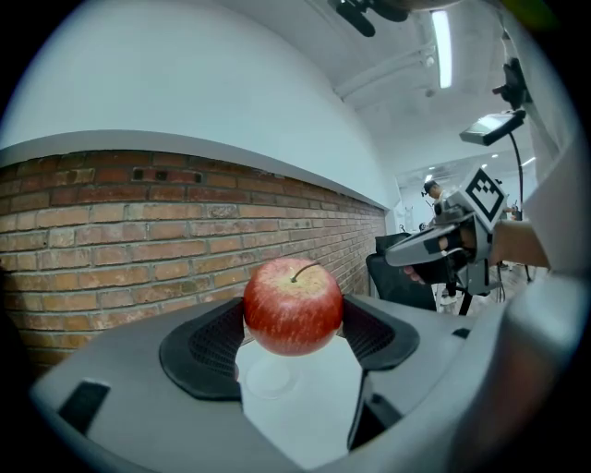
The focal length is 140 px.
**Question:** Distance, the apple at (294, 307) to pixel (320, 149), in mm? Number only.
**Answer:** 816

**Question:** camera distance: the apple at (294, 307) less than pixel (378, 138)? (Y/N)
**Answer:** Y

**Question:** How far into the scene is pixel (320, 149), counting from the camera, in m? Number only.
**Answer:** 0.693

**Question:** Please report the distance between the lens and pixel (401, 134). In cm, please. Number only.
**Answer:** 215.0

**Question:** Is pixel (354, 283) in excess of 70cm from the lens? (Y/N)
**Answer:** Y

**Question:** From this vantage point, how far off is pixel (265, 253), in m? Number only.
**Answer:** 0.552

